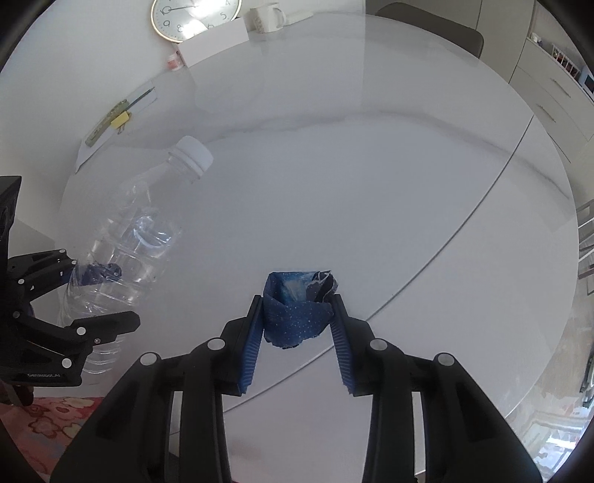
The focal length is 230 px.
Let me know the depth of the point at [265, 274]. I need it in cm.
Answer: 21.0 cm
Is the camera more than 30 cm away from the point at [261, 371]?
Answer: nope
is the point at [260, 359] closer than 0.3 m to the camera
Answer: yep
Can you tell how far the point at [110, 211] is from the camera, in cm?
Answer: 27.0 cm
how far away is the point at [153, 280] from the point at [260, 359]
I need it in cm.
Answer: 14.9 cm
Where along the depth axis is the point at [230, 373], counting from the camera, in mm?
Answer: 72 mm
